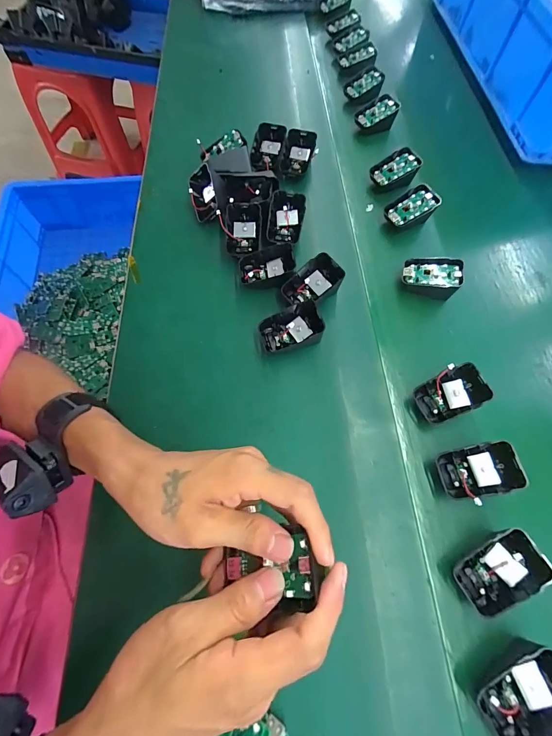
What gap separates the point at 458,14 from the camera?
0.671 meters

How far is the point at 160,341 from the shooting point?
0.395 meters

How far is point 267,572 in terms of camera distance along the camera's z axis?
0.710 feet

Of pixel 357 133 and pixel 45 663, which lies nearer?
pixel 45 663

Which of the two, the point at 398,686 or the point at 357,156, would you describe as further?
the point at 357,156

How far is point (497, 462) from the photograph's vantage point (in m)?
0.316

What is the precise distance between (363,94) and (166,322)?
55.0cm

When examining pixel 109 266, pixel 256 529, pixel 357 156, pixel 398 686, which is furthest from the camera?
pixel 109 266

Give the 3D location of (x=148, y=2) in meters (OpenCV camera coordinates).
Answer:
(-0.476, -1.370, 1.198)

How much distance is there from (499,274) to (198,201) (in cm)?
41.9

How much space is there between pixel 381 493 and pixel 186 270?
0.334m

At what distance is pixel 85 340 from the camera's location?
0.765 m

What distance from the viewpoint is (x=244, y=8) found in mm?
706

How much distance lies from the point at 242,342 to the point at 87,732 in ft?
0.958

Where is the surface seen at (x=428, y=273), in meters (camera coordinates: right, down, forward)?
(0.190, -0.118, 0.407)

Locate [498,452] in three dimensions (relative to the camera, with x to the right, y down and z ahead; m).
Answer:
(0.208, 0.077, 0.316)

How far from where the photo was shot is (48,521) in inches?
14.59

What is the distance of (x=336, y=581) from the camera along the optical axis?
0.203 metres

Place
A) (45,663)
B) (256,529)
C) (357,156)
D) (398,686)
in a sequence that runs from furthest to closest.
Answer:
(357,156) → (45,663) → (398,686) → (256,529)

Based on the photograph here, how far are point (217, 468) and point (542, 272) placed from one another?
1.633 ft

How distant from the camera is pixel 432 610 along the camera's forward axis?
0.963 ft

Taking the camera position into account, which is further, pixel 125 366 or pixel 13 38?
pixel 13 38

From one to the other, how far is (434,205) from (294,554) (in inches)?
18.06
